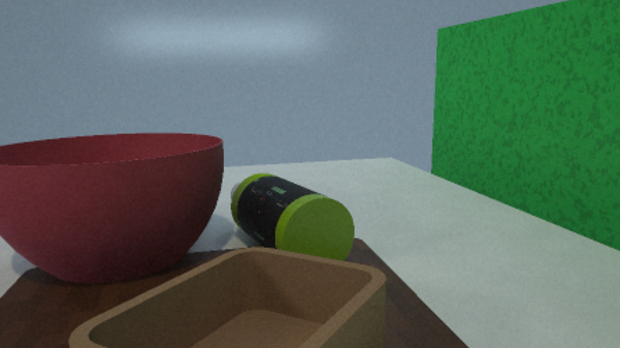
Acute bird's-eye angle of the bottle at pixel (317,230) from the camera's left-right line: 63°
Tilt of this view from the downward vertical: 79°
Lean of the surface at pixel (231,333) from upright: 90°
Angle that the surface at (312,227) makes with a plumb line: 0°
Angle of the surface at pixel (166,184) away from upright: 6°
